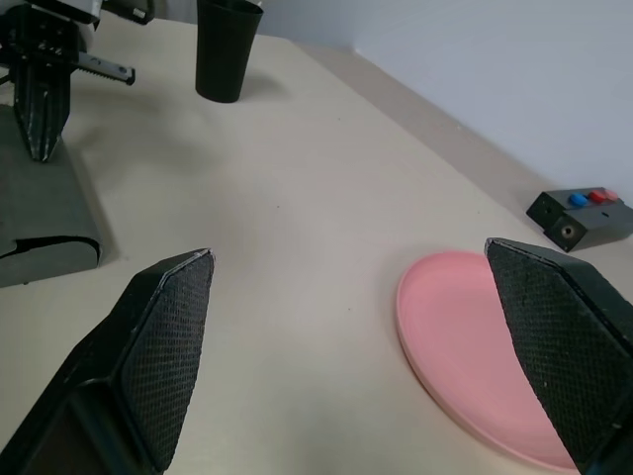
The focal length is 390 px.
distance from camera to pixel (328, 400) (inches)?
Depth: 9.6 inches.
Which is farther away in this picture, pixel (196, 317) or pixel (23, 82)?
Pixel (23, 82) sits farther back.
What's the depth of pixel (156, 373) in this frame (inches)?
2.6 inches.
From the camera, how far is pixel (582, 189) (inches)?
22.5 inches.
